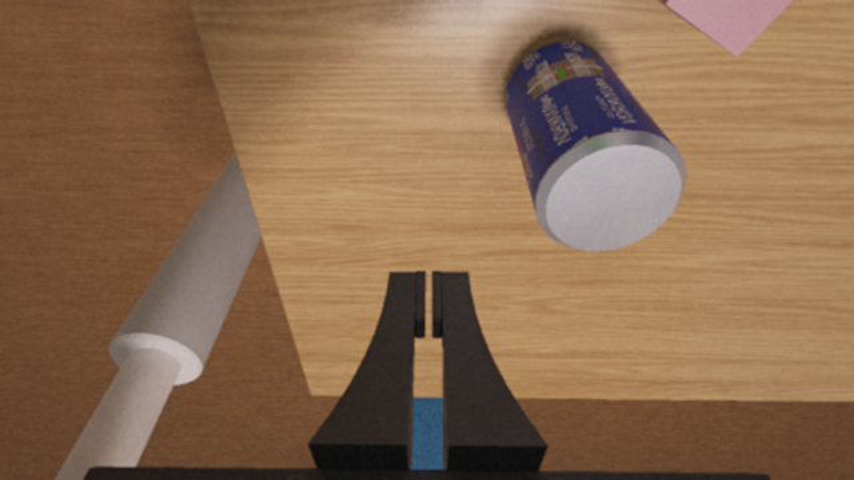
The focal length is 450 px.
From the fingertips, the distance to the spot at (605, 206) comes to 5.1 inches.
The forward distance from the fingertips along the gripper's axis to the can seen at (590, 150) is 3.6 inches.
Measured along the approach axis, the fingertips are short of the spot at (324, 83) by 8.4 inches.
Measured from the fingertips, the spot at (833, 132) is 14.1 inches away.
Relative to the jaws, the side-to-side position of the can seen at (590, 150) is 2.6 inches right.
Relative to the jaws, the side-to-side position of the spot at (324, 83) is 2.7 inches left.
